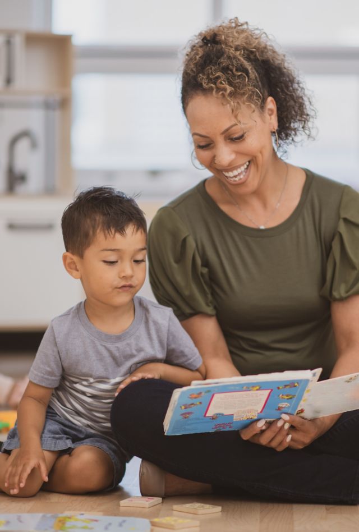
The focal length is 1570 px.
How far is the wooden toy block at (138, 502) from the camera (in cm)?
237.3
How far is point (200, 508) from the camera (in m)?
2.343
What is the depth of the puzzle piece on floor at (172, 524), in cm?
225.4
